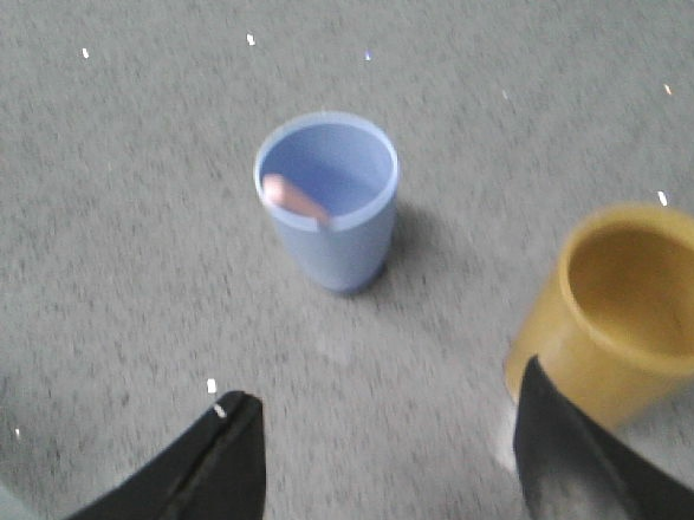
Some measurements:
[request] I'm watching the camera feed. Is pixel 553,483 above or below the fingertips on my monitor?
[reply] Below.
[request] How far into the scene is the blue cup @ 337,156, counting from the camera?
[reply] 35.4 centimeters.
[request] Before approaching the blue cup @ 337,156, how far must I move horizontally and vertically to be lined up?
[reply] Left by 2.7 centimeters, then up by 1.1 centimeters.
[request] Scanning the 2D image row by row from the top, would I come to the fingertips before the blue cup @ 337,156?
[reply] No.
